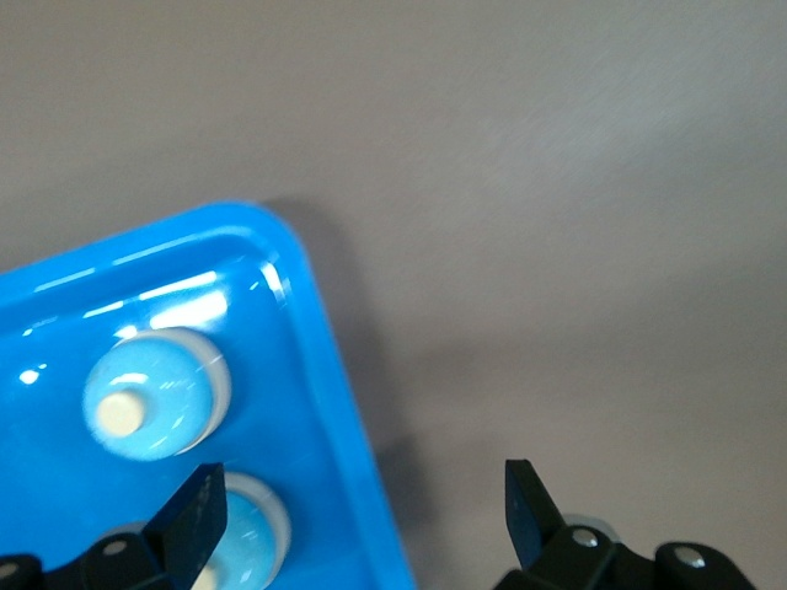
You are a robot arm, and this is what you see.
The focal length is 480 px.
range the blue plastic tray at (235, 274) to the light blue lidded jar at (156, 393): 67 mm
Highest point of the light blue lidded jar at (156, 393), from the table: 46 mm
